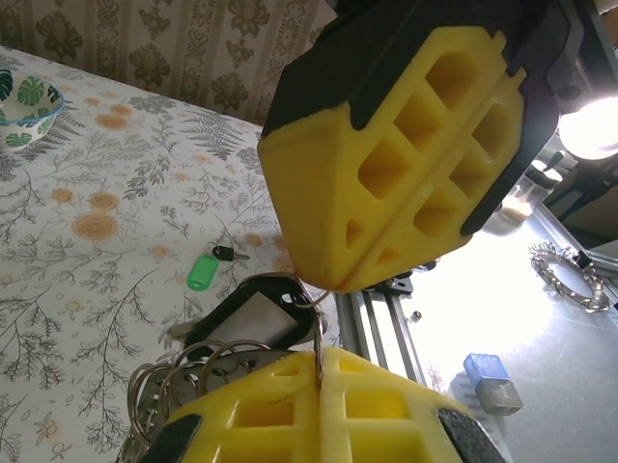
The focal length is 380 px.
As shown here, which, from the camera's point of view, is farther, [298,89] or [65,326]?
[65,326]

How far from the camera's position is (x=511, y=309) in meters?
0.526

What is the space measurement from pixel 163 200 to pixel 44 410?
0.246m

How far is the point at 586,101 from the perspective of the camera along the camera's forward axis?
0.117 metres

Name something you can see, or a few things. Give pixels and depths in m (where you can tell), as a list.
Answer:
- keyring (318, 339)
- black tag (253, 323): 0.100 m

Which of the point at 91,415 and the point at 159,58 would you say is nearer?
the point at 91,415

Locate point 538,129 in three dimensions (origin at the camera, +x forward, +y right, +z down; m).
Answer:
(0.092, 0.056, -0.025)

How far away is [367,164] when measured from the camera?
0.084m

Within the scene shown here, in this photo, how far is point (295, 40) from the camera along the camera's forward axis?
633 mm

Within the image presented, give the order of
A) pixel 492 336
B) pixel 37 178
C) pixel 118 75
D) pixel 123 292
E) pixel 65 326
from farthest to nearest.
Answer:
pixel 118 75 → pixel 492 336 → pixel 37 178 → pixel 123 292 → pixel 65 326

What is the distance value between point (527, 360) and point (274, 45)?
0.605m

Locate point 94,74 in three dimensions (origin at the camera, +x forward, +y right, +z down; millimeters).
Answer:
(651, -381, -275)

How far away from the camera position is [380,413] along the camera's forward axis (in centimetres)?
7.3

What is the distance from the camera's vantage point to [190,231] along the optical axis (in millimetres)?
412

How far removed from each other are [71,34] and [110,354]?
1.909ft

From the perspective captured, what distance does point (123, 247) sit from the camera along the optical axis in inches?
14.29

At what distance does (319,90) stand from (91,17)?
69.8 centimetres

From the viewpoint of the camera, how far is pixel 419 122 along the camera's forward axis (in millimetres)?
80
